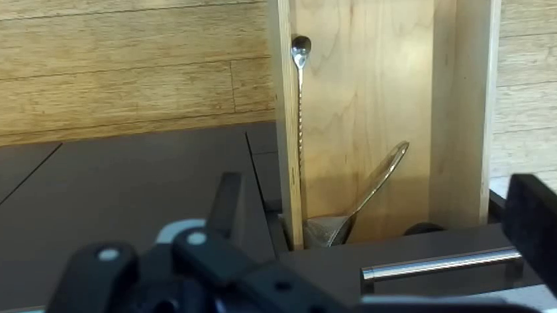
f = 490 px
The z-distance from the camera to the spot at pixel (x=224, y=223) is thirteen centimetres.
Comparing how far the spot at pixel (x=381, y=164) and the spot at pixel (x=479, y=284) are from the camera, the nearer is the spot at pixel (x=479, y=284).
From where the picture was taken, the spot at pixel (x=524, y=270) is about fifty-one centimetres away.
The spot at pixel (x=130, y=14) lies at roughly one hundred fourteen centimetres from the camera.
The estimated depth of the spot at pixel (x=307, y=206) from the camera is seventy-one centimetres.
The spot at pixel (x=514, y=61) appears at a camera distance of one hundred twenty-nine centimetres.
Measured in 3D, the distance from the spot at pixel (x=224, y=223) to the spot at pixel (x=479, y=284) is forty-three centimetres.
